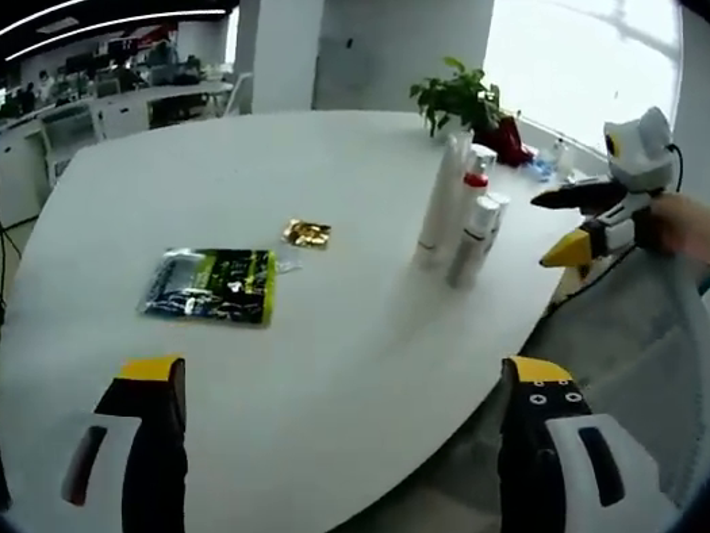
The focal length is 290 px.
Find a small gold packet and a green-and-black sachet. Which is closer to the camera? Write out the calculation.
Small gold packet: pixel (306, 233), depth ≈ 42.3 cm
Green-and-black sachet: pixel (213, 286), depth ≈ 30.4 cm
Depths: 30.4 < 42.3
Answer: green-and-black sachet
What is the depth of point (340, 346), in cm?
26.7
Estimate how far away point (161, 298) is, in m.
0.275
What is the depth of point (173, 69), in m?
2.498
